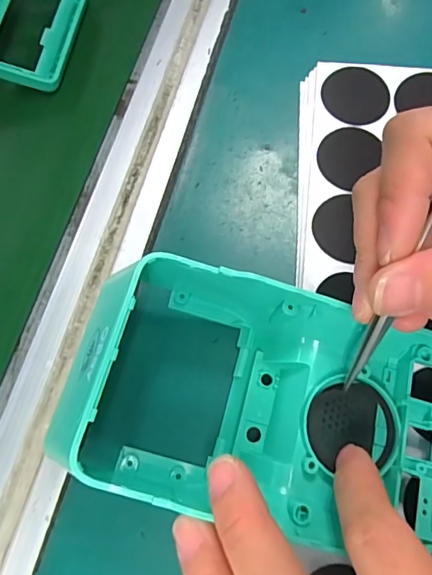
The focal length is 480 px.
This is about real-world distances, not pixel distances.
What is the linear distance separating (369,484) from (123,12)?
1.011 ft

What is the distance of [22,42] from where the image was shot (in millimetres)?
291

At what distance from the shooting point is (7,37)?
0.947 feet

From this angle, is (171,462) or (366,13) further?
(366,13)

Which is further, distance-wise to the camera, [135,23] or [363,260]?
[135,23]

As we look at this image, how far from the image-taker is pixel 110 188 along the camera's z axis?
0.250 metres

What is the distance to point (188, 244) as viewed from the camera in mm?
230

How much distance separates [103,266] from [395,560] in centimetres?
16.6

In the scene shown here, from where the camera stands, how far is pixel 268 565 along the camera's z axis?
0.127 metres

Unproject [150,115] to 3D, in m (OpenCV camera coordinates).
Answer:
(-0.036, -0.095, 0.261)

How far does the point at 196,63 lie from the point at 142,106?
4.1 cm

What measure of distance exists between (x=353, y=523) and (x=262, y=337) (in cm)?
8.3

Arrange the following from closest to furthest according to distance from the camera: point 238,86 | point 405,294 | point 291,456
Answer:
1. point 405,294
2. point 291,456
3. point 238,86

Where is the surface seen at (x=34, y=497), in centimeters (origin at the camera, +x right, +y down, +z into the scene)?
(-7.3, 8.4, 20.3)

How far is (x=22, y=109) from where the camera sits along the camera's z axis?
27.5 cm

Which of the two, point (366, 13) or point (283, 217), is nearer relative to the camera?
point (283, 217)

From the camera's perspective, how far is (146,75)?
0.901ft

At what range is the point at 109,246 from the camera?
0.772ft

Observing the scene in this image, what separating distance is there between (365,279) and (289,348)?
5.1cm

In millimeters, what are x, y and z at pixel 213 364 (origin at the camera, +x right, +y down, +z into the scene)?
(-1, 33, 216)

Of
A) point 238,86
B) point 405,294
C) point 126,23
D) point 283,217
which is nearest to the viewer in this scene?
point 405,294

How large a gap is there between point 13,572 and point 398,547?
0.480 feet

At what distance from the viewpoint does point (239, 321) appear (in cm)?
21.2
